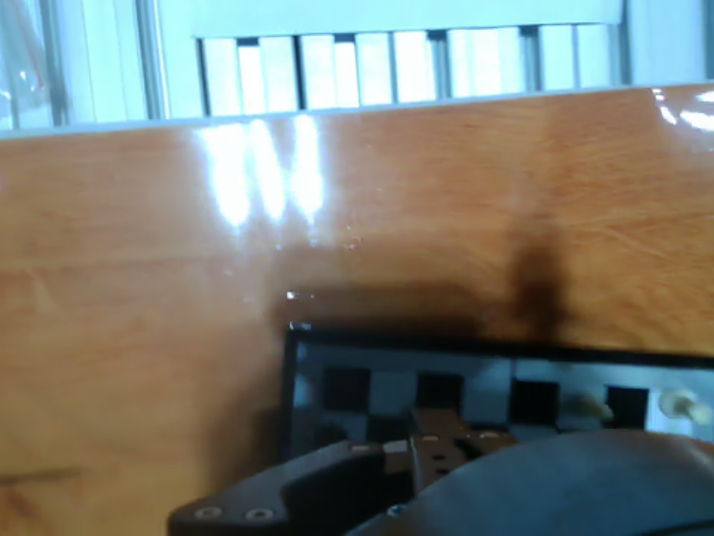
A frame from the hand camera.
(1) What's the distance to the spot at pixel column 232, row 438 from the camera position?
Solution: about 13.2 in
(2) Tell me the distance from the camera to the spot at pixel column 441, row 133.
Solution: about 13.1 in
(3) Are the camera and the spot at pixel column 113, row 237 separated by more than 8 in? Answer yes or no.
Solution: yes
